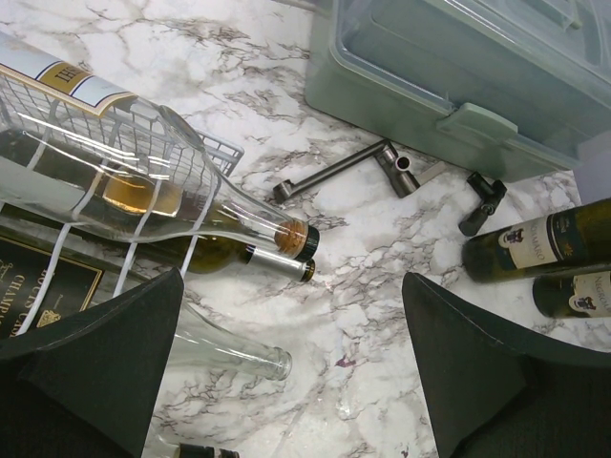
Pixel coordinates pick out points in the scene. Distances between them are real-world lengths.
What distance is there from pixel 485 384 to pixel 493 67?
415mm

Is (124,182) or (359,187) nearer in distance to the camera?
(124,182)

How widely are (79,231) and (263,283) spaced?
18.9 cm

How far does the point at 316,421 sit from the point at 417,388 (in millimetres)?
145

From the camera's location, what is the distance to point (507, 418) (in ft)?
0.238

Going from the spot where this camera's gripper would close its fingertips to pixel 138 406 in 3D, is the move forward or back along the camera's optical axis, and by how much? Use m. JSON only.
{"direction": "back", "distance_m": 0.038}

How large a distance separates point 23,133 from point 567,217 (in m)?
0.525

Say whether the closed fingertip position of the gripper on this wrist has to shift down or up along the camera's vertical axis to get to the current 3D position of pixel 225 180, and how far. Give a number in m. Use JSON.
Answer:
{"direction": "up", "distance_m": 0.055}

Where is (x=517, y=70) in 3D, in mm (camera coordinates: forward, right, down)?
(400, 226, -177)

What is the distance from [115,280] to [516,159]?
1.769 feet

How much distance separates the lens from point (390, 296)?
0.487 m

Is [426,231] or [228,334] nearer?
[228,334]

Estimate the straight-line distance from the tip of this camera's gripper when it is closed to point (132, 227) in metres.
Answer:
0.145

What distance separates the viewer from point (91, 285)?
0.270m

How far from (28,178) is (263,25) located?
0.399m

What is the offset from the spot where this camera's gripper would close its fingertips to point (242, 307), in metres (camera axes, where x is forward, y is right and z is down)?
(0.252, -0.065, 0.061)

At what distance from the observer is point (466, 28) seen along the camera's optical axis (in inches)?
14.22

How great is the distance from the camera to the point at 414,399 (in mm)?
465

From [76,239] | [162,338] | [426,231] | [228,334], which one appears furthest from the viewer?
[426,231]

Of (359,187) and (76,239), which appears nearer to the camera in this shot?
(76,239)

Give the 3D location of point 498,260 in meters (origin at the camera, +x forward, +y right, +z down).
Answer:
(0.509, 0.260, 0.038)

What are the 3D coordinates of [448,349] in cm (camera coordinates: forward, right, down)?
(10.3, 3.8, 3.2)

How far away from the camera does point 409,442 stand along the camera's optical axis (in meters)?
0.448

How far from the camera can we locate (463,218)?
0.580 m

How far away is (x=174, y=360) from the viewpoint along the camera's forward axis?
0.330 meters

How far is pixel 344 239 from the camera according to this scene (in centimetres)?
47.7

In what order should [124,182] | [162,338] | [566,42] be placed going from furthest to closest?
1. [566,42]
2. [124,182]
3. [162,338]
